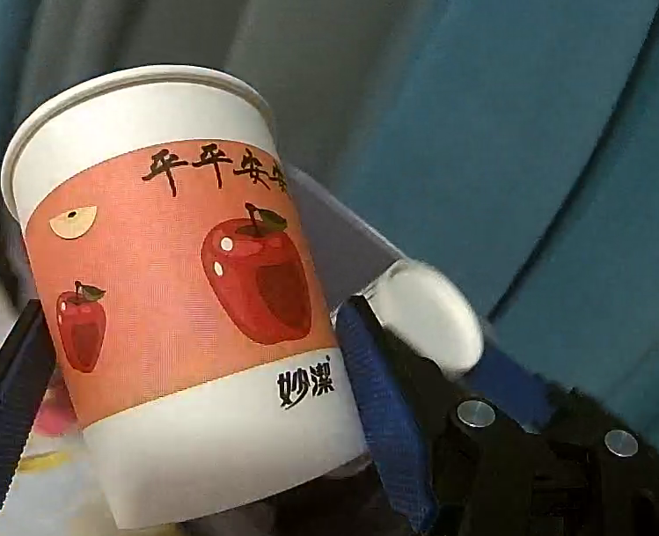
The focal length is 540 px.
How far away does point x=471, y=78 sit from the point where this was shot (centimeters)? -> Point x=471, y=78 sits about 30.3 cm away.
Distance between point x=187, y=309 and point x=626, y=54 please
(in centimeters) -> It's about 28.4 cm.
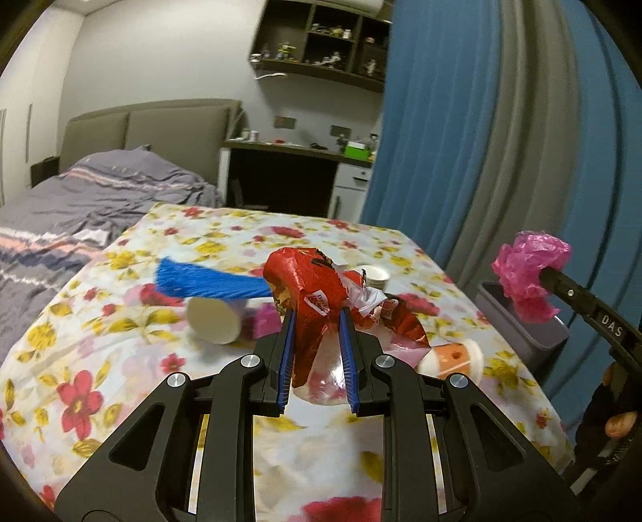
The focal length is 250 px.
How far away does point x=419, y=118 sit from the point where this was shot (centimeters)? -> Point x=419, y=118 sits about 91.0 cm away.
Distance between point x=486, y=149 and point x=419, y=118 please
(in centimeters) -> It's about 47.9 cm.
